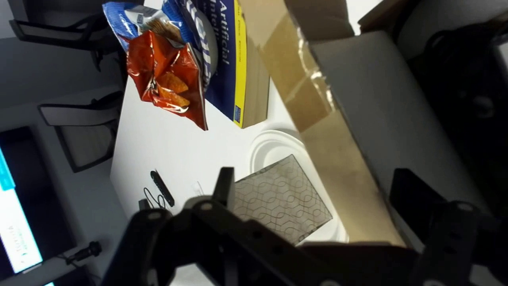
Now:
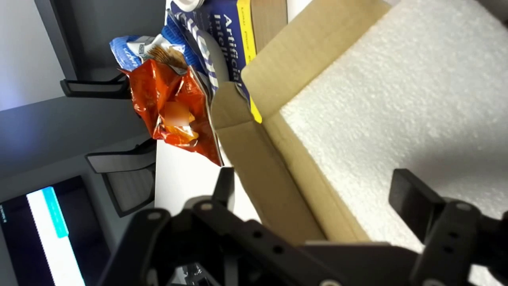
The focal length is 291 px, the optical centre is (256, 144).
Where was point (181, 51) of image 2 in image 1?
[178, 26]
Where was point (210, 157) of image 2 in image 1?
[197, 122]
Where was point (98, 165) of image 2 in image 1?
[51, 117]
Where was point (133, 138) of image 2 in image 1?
[90, 92]
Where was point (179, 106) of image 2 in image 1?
[174, 76]
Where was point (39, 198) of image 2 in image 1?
out of view
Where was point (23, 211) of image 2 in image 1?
out of view
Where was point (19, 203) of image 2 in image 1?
out of view
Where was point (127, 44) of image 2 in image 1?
[125, 11]
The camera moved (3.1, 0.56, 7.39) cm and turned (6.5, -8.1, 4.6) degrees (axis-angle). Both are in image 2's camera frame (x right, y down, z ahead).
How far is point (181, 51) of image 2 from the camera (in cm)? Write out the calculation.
In image 1: (178, 26)
Lens distortion: small
Corrected for the turn = (178, 26) rotated by (-6.5, 8.1, -4.6) degrees = (216, 70)
Disparity in x = 216 - 181 = 35 px
Pixels from centre = 216 - 256 = -40 px
Depth = (focal length × move right - pixels from centre × move ahead) / disparity = (291 × 3.1 - (-40) × 7.39) / 35 = (902.1 - (-295.6)) / 35 = 1197.7 / 35 = 34.2 cm
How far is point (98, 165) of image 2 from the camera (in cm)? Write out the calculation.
In image 1: (51, 117)
Lens distortion: small
Corrected for the turn = (51, 117) rotated by (-6.5, 8.1, -4.6) degrees = (107, 165)
Disparity in x = 107 - 98 = 9 px, too small to triangulate
Depth ≈ 199.9 cm
